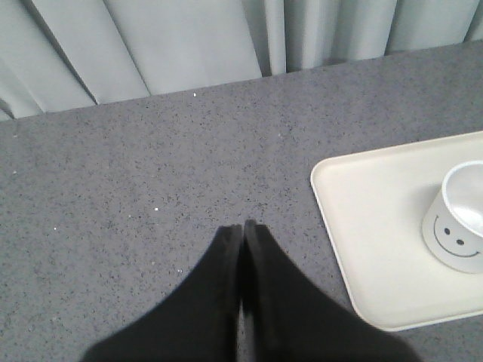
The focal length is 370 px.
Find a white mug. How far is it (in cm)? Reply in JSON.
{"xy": [453, 219], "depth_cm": 34.9}
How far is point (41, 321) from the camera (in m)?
0.41
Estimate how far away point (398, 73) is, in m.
0.60
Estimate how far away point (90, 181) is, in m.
0.53
